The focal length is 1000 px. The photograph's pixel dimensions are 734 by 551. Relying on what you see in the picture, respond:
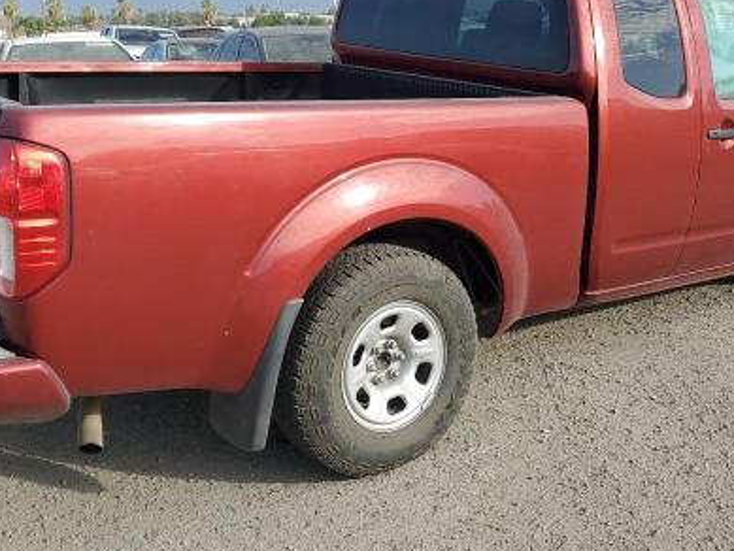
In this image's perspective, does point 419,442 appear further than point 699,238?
No

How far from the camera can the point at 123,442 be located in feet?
12.8

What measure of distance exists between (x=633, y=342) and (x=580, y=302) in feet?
2.35

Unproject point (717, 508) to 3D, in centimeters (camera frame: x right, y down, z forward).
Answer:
(117, 77, 331)

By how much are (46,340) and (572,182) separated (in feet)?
6.72

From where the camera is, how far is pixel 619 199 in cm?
410

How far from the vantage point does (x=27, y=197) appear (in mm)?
2761

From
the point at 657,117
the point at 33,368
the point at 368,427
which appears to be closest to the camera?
the point at 33,368

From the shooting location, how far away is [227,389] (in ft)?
10.6

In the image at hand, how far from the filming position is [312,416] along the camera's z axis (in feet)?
10.9

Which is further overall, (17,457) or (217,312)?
(17,457)

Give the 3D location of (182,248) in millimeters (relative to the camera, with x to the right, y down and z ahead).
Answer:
(-543, -82, 2982)

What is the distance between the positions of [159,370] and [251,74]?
261 cm

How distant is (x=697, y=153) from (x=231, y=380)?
2.36 m

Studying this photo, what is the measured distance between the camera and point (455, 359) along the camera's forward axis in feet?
12.0

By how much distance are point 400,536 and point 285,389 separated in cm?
60

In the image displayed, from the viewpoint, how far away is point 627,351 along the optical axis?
187 inches

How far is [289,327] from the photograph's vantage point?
3.19 meters

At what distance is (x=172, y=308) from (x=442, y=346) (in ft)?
3.44

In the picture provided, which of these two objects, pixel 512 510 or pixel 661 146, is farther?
pixel 661 146

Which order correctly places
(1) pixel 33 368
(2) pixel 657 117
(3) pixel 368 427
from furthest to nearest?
(2) pixel 657 117
(3) pixel 368 427
(1) pixel 33 368

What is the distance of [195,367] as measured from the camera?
3149mm

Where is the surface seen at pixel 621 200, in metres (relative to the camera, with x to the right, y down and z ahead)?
(1.06, -0.31, 4.11)
